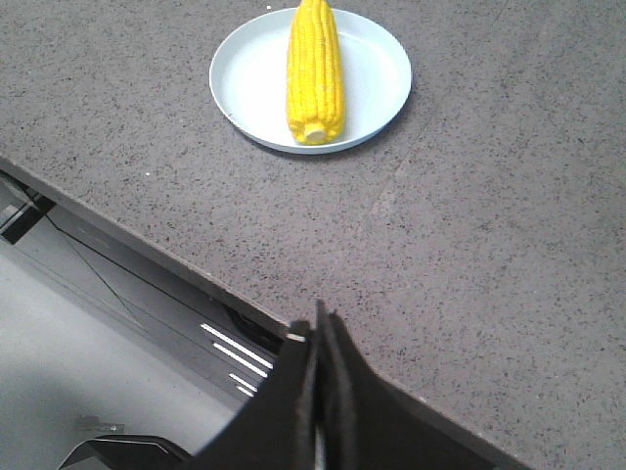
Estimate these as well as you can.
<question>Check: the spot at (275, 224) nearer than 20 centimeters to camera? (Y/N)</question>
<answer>N</answer>
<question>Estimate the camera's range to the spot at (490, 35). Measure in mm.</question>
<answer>498</answer>
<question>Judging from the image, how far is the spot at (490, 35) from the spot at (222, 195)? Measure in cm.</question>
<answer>32.5</answer>
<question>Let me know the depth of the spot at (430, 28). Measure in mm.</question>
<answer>504</answer>
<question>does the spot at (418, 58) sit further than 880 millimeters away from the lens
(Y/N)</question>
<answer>N</answer>
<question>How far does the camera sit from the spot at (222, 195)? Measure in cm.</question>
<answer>39.4</answer>
